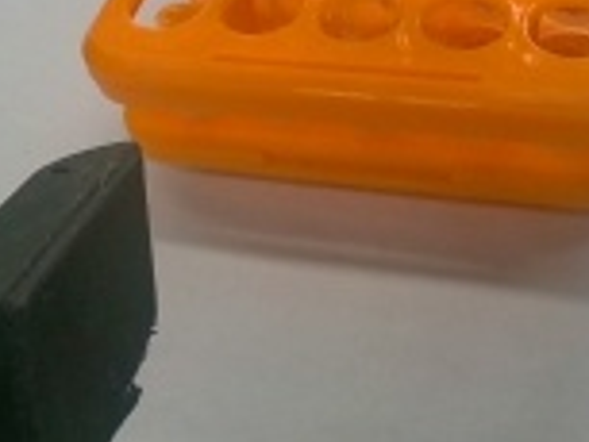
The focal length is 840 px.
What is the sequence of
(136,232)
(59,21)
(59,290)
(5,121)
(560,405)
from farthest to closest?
(59,21), (5,121), (560,405), (136,232), (59,290)

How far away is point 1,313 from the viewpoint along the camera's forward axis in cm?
7.2

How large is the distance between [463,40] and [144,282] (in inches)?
4.01

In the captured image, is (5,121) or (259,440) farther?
(5,121)

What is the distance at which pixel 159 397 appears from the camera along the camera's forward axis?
18.6 centimetres

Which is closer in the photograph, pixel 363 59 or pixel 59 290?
pixel 59 290

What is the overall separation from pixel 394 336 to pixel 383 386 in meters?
0.01

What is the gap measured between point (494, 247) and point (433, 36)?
5.2 centimetres

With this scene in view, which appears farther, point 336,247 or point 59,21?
point 59,21

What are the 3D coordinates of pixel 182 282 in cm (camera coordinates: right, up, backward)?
(-2.6, -1.5, -20.3)

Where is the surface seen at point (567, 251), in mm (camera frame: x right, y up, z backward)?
(64, -7, -190)

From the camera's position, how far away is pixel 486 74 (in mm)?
162

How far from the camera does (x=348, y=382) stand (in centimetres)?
18.0

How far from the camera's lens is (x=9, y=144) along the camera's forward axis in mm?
243

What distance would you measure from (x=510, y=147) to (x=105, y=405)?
0.11 metres

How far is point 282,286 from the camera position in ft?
0.65

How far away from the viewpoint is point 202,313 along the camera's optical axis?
19.7cm

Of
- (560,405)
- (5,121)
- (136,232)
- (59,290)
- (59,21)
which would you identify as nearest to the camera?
(59,290)

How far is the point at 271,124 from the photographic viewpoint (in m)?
0.19

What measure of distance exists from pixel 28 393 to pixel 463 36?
12.9cm

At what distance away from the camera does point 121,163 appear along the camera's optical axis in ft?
0.32

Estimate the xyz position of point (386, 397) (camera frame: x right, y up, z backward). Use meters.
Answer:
(0.020, -0.037, -0.176)
